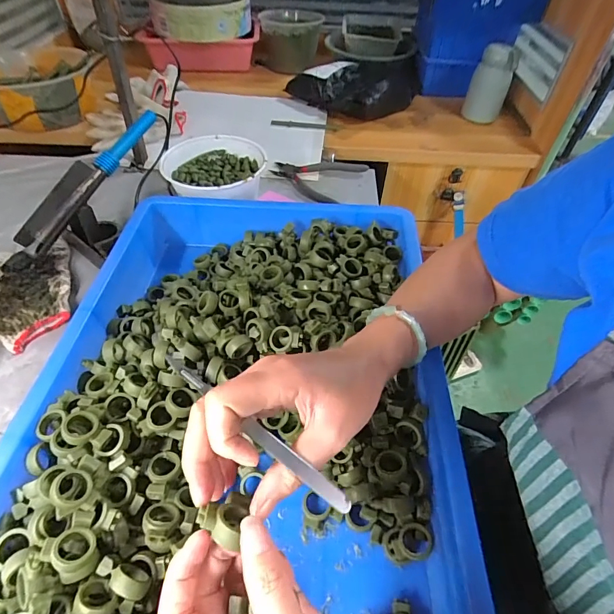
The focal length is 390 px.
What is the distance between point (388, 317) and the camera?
0.315 m

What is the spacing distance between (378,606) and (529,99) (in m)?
0.984

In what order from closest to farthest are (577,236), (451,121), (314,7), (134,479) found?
(577,236) < (134,479) < (451,121) < (314,7)

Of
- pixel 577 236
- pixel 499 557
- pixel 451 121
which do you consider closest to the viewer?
pixel 577 236

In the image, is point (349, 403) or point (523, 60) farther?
point (523, 60)

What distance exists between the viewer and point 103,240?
0.545 m

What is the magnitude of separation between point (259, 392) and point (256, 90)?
100.4 cm

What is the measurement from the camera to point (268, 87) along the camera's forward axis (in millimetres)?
1030

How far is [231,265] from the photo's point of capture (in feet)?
1.696

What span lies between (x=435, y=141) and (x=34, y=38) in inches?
44.62

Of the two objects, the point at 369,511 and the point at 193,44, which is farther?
the point at 193,44

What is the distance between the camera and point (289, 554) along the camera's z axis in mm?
328

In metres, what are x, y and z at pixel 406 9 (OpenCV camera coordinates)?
(0.281, -0.837, 1.084)

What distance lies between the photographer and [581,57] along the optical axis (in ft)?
2.236

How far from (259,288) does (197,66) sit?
91.4 centimetres

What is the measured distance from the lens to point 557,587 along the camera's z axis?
0.267 metres

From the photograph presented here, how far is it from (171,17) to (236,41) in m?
0.164

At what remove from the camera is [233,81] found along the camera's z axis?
3.552ft

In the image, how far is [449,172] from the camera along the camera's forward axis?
83.8cm

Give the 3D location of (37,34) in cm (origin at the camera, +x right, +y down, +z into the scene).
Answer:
(-74.2, -75.0, 106.3)

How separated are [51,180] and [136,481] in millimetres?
628

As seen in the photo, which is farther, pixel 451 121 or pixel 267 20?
pixel 267 20

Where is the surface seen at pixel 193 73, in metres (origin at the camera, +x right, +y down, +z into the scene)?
(-0.309, -0.637, 1.051)
